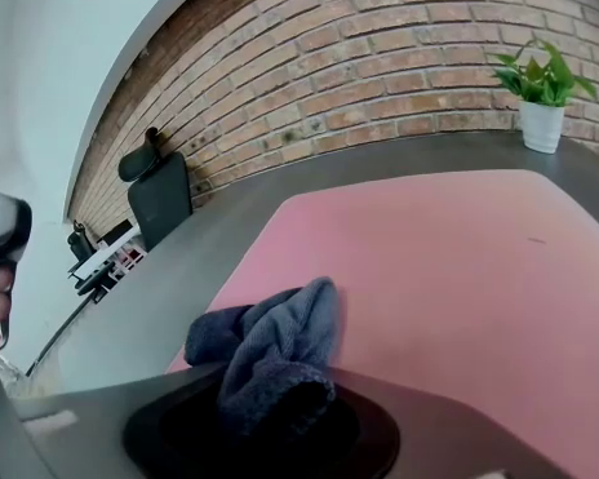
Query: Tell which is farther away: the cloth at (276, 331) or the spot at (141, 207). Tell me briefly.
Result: The spot at (141, 207), by depth.
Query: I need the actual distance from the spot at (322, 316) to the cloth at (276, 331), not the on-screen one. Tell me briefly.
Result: It's about 3.4 centimetres.
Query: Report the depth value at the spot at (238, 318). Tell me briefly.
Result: It's 10.8 centimetres away.
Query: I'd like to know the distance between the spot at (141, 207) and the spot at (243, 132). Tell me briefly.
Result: Close to 66.3 centimetres.
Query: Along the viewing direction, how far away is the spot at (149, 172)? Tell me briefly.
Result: It's 72.9 centimetres away.
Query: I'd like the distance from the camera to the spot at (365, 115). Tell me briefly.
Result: 51.2 centimetres or so.
